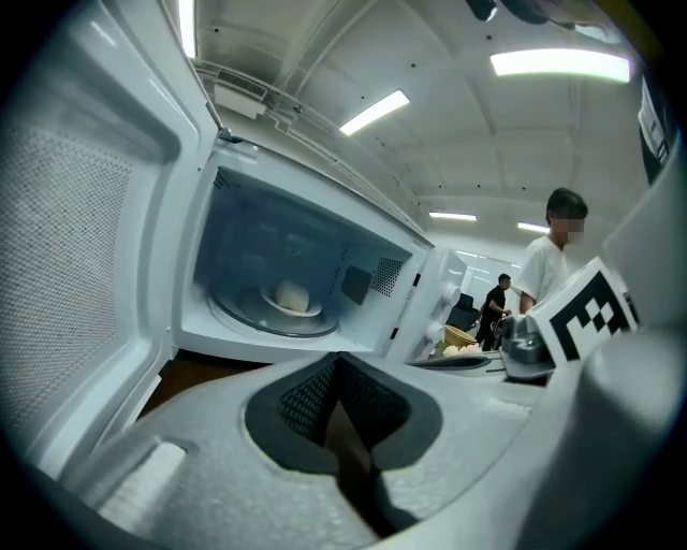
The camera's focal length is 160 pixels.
point <219, 157> z-depth	11.2 centimeters
greater camera distance (point <349, 372>, the dish at <313, 308>)	the dish at <313, 308>
distance camera to point <212, 331>	15.7 centimeters
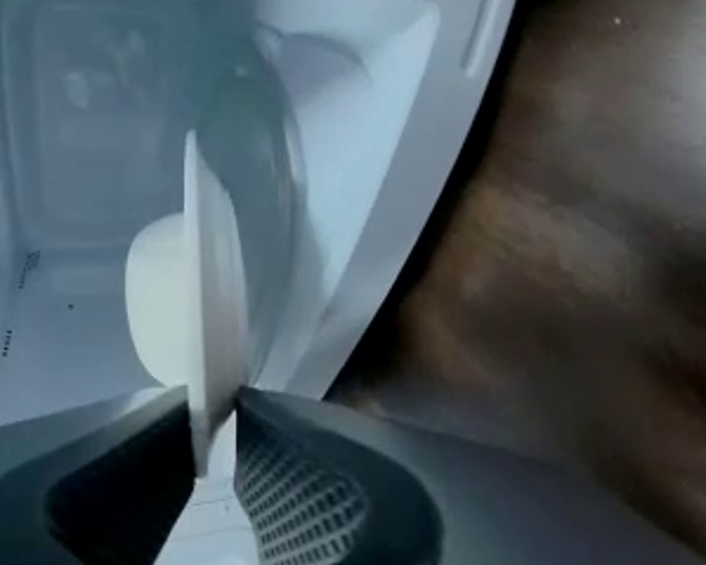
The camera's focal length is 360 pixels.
point <50, 235> z-depth	28.3 centimeters
greater camera distance (point <421, 308>, the dish at <194, 284>)	point <421, 308>
distance camera to point <83, 317>	28.0 centimeters
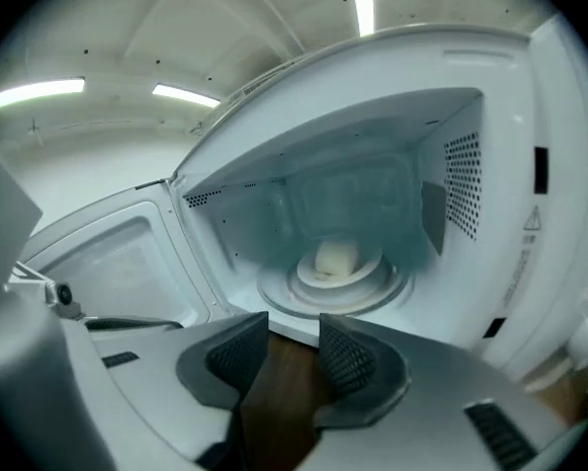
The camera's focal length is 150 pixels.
the dish at <335, 271> z-depth	20.7 centimeters
greater camera distance (point <164, 244>, point <263, 290>)	point <263, 290>
distance camera to point <278, 362>	16.0 centimeters
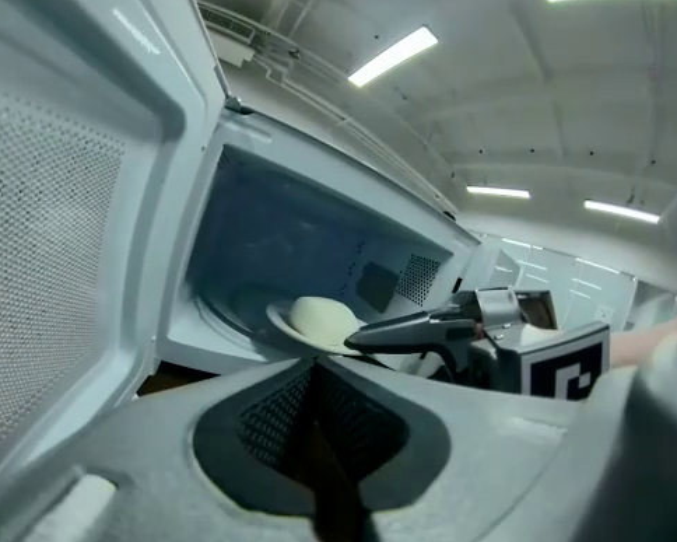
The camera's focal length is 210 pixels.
point <463, 94> z-depth	237.5 centimeters
greater camera distance (point <470, 156>, point <277, 77>)	point <470, 156>
distance camera to point <341, 289>	49.2 centimeters
